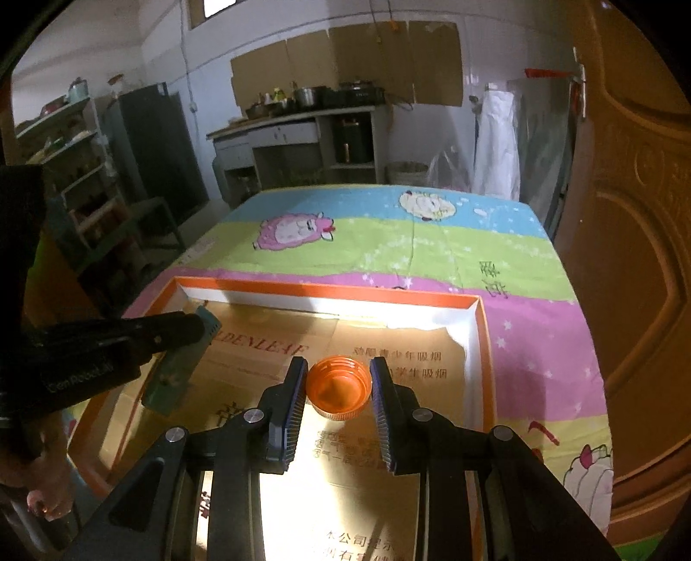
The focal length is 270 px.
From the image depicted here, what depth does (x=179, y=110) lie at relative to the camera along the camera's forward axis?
183.4 cm

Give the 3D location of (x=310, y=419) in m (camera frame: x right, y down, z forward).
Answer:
(-0.019, 0.079, 0.157)

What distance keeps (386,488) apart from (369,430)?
0.128 ft

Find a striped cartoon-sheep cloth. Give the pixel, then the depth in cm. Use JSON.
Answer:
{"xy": [388, 242], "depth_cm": 30.5}

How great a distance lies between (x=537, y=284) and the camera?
0.226 meters

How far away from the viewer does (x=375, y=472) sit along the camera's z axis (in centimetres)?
12.9

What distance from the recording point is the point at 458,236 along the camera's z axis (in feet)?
0.993

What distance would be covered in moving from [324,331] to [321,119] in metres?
1.489

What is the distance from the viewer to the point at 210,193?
8.231ft

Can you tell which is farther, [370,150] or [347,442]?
[370,150]

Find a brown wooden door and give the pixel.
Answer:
(639, 215)

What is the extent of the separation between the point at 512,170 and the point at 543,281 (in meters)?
1.038

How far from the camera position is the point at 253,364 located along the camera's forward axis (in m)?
0.195

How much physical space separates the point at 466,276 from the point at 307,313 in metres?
0.160

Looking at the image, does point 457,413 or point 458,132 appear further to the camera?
point 458,132

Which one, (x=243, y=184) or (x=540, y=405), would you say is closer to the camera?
(x=540, y=405)

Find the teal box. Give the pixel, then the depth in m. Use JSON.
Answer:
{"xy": [172, 376], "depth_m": 0.142}

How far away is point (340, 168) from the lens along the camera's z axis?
4.968 ft

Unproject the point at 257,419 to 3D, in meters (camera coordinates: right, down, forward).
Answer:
(-0.025, 0.037, 0.071)

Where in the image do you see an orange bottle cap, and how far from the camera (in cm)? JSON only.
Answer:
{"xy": [339, 388], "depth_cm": 11.6}

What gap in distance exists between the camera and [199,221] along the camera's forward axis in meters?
2.184
